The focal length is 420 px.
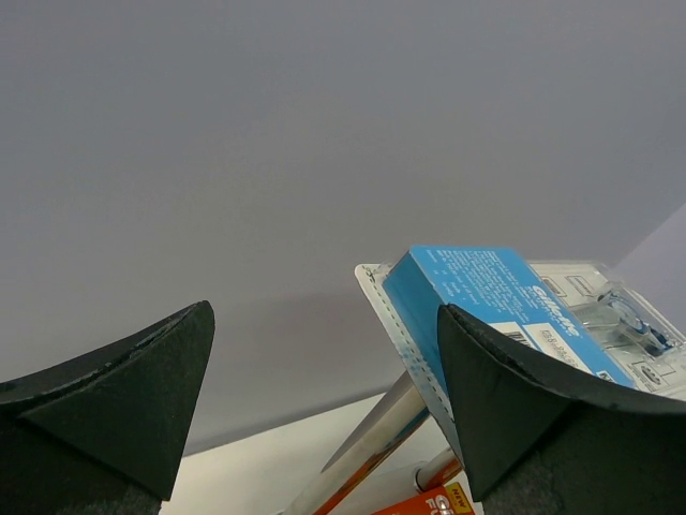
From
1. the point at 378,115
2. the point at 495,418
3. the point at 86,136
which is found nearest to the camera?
the point at 495,418

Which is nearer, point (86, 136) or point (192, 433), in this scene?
point (86, 136)

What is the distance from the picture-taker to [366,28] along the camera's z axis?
199mm

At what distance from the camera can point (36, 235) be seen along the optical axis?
0.663 ft

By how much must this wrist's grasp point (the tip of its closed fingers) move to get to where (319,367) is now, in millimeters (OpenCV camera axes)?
(-17, 93, 293)

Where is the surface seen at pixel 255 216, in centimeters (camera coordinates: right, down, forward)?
(-5.1, -2.8, 25.3)

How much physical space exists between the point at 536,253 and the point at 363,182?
12.30 inches

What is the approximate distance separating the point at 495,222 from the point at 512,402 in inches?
13.09

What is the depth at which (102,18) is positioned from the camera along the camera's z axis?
15.3 centimetres

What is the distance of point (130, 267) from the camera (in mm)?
239

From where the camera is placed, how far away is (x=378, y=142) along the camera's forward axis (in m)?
0.253

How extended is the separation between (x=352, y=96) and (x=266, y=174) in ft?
0.205

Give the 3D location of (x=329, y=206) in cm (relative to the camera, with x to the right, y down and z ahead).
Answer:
(-0.7, -3.6, 27.5)

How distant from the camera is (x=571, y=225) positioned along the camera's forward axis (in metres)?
0.483

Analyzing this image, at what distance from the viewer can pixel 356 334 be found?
42.5 centimetres

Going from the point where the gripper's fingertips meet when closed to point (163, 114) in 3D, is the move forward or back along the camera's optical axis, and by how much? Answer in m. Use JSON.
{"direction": "forward", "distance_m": 0.038}

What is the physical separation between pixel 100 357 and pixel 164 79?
0.431ft

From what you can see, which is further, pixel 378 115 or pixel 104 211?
pixel 378 115

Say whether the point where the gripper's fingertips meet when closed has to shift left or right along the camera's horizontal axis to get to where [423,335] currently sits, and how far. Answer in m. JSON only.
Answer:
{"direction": "right", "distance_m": 0.037}

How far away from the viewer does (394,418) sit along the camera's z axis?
22.4cm

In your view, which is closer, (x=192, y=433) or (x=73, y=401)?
(x=73, y=401)

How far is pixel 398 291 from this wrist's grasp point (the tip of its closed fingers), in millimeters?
40

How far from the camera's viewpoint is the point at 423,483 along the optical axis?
42.2cm

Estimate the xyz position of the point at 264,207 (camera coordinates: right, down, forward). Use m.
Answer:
(-0.045, -0.033, 0.251)

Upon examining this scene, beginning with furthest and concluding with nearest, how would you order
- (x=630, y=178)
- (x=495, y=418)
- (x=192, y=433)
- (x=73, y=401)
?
(x=630, y=178) → (x=192, y=433) → (x=495, y=418) → (x=73, y=401)

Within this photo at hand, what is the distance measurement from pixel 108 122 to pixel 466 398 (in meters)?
0.178

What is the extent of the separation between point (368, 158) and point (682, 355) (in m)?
0.198
